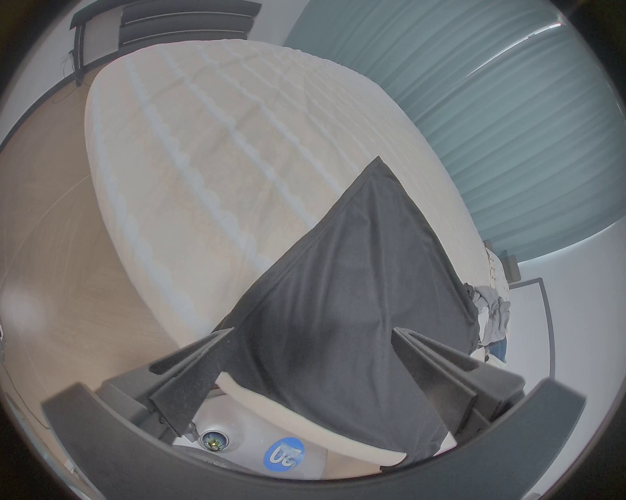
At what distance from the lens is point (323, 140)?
0.846ft

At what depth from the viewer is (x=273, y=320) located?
5.54 inches

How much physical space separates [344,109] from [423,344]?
495 mm

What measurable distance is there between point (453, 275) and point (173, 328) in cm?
54.8

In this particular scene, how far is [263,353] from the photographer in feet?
0.420

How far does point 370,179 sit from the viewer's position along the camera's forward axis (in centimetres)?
28.3

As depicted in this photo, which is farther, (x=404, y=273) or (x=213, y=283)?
(x=404, y=273)

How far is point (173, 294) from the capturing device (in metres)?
0.113

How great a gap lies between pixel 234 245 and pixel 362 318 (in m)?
0.162

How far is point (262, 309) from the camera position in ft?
0.457

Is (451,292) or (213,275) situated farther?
(451,292)

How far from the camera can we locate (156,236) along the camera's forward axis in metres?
0.115

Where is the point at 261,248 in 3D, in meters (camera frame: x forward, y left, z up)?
(0.160, 0.049, 0.002)

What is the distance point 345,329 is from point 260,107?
33.4 centimetres

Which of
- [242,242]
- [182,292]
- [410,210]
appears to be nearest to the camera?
[182,292]

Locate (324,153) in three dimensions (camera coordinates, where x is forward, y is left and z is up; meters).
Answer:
(0.248, -0.020, 0.155)

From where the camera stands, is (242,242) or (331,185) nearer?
(242,242)

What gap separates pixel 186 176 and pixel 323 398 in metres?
0.263

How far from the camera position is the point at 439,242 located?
357mm

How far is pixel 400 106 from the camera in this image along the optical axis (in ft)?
3.353

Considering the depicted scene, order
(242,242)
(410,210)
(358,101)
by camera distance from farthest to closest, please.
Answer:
(358,101), (410,210), (242,242)

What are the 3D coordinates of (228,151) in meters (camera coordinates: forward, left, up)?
(0.167, 0.097, 0.115)

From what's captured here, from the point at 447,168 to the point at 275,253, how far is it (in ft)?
5.399
